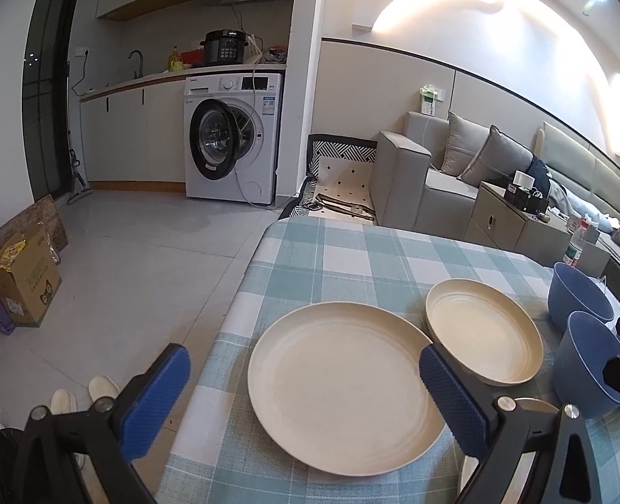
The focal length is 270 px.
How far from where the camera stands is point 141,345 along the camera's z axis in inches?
29.01

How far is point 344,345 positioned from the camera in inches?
11.32

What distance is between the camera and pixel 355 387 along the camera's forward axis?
24.2 centimetres

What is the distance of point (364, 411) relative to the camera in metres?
0.220

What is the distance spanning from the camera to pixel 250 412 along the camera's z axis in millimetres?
207

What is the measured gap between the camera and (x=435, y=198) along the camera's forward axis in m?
1.334

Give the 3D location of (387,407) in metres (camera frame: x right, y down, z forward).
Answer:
(0.075, 0.148, 0.223)

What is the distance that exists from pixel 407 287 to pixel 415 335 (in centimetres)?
12.4

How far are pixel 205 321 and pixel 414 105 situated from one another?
77.47 inches

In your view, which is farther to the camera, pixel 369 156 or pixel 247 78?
pixel 369 156

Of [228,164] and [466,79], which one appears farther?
[466,79]

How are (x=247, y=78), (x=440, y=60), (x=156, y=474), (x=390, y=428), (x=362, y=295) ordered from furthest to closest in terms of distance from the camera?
(x=440, y=60), (x=247, y=78), (x=156, y=474), (x=362, y=295), (x=390, y=428)

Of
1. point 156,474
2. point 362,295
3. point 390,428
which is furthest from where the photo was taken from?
point 156,474

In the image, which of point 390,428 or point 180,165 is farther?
point 180,165

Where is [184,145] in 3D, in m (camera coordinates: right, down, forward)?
(-0.793, -0.688, 1.512)

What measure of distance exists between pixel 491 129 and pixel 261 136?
1384mm

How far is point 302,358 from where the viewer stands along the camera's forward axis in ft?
0.864

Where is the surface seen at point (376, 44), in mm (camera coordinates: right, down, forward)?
(496, -1538, 1549)

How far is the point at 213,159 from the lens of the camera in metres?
1.496

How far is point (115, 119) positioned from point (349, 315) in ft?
7.400

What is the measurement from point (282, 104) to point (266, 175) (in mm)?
451

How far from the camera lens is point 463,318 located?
33.8cm

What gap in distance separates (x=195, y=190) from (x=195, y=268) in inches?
30.70
